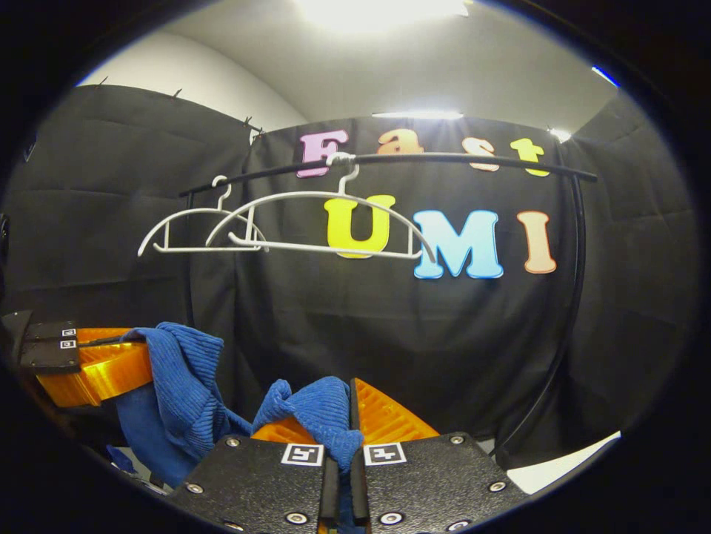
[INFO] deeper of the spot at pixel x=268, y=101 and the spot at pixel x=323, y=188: the spot at pixel x=268, y=101
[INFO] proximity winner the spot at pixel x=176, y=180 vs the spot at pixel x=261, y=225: the spot at pixel x=176, y=180
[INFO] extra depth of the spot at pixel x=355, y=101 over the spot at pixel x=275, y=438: 84 inches
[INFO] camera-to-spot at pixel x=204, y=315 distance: 33 inches
